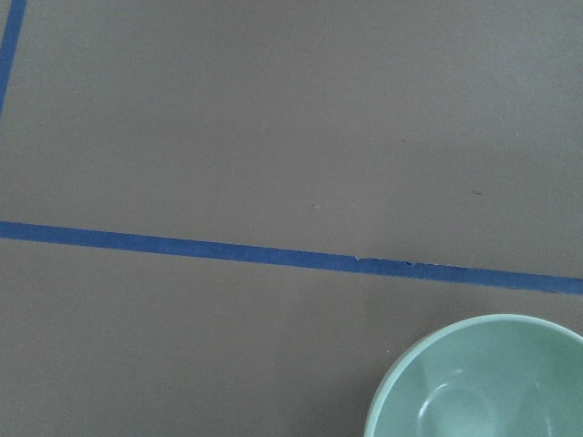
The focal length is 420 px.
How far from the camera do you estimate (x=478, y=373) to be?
0.784 ft

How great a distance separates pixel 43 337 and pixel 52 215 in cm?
7.2

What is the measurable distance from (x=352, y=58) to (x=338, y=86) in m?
0.021

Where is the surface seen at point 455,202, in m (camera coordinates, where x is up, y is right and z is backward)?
(0.012, 0.102, -0.264)

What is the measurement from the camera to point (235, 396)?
24.3 cm

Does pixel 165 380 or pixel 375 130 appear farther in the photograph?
pixel 375 130

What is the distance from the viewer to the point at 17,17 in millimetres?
277

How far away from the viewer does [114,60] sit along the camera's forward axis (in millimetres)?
274

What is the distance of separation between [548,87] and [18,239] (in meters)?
0.349

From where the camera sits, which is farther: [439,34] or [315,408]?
[439,34]

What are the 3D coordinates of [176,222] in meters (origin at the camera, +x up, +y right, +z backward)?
(-0.001, -0.070, -0.258)

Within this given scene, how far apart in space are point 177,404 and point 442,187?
205 mm

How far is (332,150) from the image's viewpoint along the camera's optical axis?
268mm

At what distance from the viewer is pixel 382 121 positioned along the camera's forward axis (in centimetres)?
27.2

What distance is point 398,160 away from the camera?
0.878ft

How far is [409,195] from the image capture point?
26.4 cm

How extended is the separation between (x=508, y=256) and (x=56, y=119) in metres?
0.295

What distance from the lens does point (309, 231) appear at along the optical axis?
25.9 centimetres

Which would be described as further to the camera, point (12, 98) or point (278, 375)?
point (12, 98)

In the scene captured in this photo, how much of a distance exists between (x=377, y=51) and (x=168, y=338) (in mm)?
224

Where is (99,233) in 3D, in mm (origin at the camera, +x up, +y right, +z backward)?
(-8, -116, -256)
